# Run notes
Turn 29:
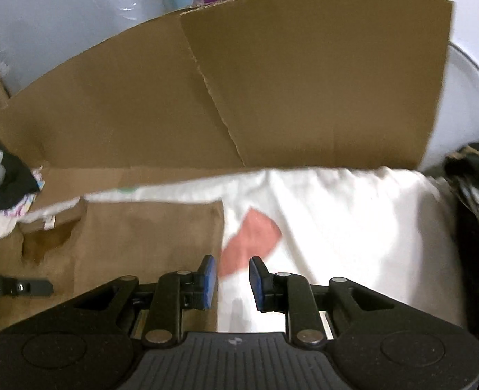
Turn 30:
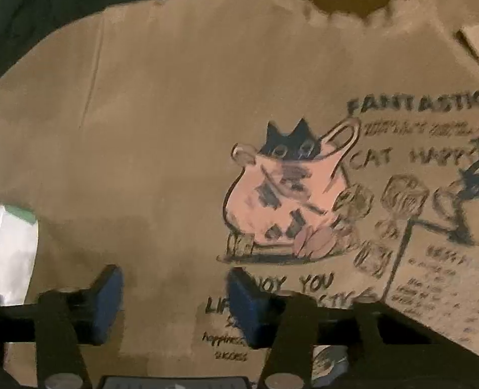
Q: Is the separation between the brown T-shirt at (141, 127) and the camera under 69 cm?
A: Yes.
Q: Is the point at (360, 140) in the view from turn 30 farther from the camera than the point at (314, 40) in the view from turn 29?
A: Yes.
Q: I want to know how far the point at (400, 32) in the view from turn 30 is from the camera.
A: 28.7 cm.
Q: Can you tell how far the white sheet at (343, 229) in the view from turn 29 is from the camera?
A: 20.8 cm.
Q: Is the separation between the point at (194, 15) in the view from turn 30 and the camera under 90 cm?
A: Yes.
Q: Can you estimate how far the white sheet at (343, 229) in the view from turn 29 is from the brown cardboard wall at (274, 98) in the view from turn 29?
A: 13.1 cm.
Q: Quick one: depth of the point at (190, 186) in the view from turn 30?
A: 27.8 cm.
